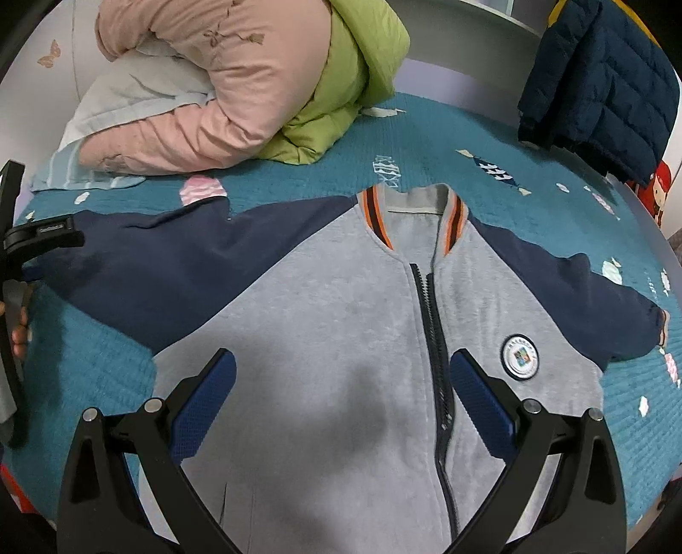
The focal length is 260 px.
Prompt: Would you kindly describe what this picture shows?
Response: A grey jacket with navy sleeves is spread out on a teal bed cover, with rumpled bedding behind it, a dark padded coat at the upper right and black gripper jaws in the foreground.

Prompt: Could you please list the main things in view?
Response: Jackets, bedding, a bed cover and gripper parts

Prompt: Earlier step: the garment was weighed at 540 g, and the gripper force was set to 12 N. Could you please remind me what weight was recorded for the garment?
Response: The garment was recorded at 540 g.

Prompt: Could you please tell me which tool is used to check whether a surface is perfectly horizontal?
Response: A spirit level

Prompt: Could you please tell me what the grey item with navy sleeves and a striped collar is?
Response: It is a zip-up jacket.

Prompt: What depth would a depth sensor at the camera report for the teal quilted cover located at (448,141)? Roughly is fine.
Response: around 50 centimeters

